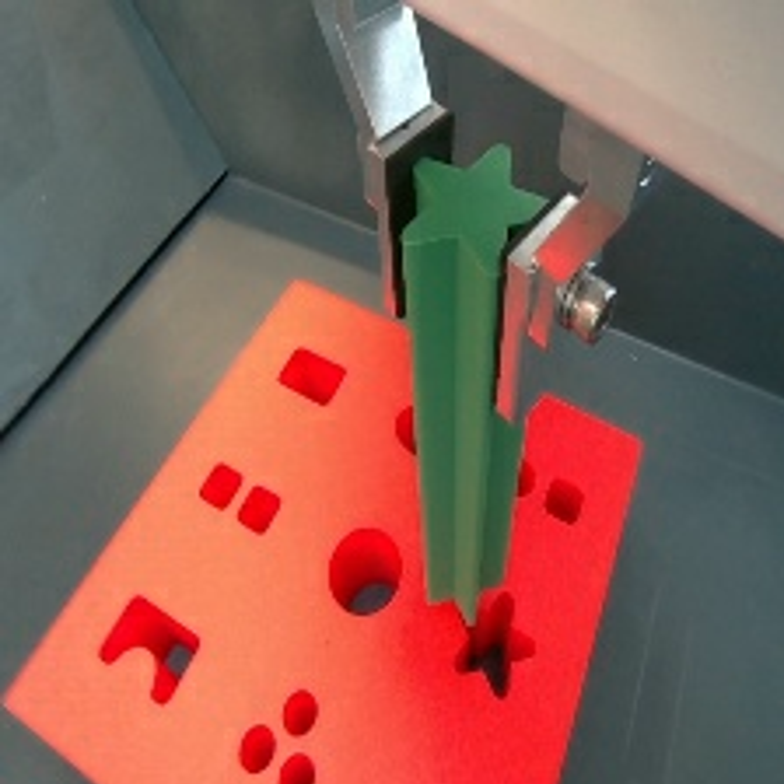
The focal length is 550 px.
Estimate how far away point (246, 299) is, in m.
0.414
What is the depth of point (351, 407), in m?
0.308
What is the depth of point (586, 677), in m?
0.291
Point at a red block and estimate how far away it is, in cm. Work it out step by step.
Location: (232, 670)
Opposite edges: (126, 520), (569, 730)
Size in pixels = sqrt((569 - 126)^2 + (730 - 520)^2) = 490 px
Physical size: about 22.8 cm
Distance = focal length * physical size / size in pixels = 550 * 22.8 / 490 = 25.6 cm
